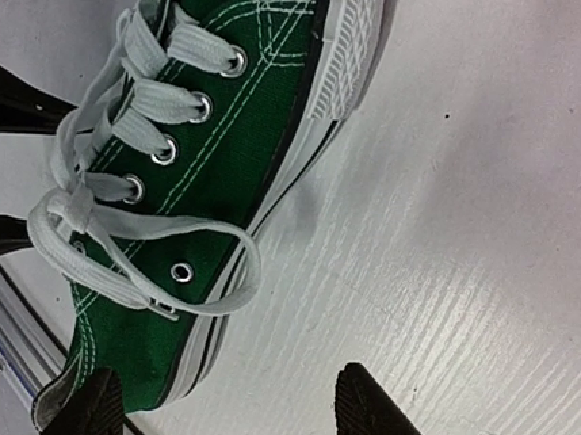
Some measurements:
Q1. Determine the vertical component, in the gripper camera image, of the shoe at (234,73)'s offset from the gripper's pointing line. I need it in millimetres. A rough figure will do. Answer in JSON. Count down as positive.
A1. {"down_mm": -48}

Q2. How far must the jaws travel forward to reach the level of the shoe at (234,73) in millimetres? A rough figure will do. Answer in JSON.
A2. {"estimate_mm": 68}

